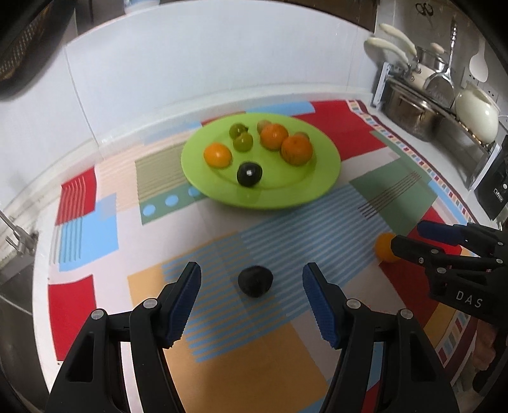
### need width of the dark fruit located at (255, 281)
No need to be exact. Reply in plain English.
The estimated width of the dark fruit located at (255, 281) is 28 mm.

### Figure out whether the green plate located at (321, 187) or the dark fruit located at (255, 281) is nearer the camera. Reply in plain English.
The nearer to the camera, of the dark fruit located at (255, 281) and the green plate located at (321, 187), is the dark fruit.

